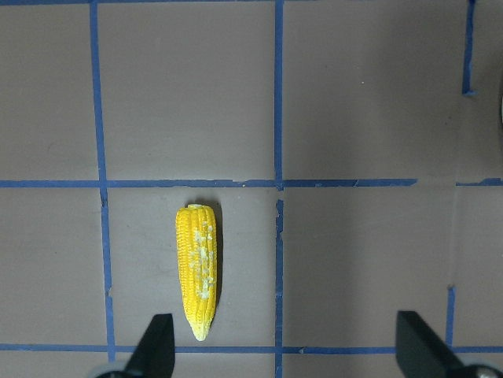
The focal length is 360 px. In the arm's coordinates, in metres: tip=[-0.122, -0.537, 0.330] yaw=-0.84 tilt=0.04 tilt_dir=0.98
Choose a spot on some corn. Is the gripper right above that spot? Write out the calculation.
Corn: at (197, 268)
Spot straight below the gripper: (267, 214)
Error right in the image ≈ -0.089 m
Error up in the image ≈ -0.061 m
Image right, in the arm's axes = (cos(yaw), sin(yaw)) = (cos(-0.84), sin(-0.84)) = (0.667, -0.745)
Image up, in the arm's axes = (-sin(yaw), cos(yaw)) = (0.745, 0.667)
Move = error right × image right + error up × image up = -0.089 × (0.667, -0.745) + (-0.061) × (0.745, 0.667) = (-0.105, 0.026) m
Goal = tip + move = (-0.122, -0.537) + (-0.105, 0.026) = (-0.227, -0.511) m
Distance to move = √((-0.105)² + 0.026²) = 0.108 m
Lined up (within 0.02 m)? 0.108 ≥ 0.02, so no
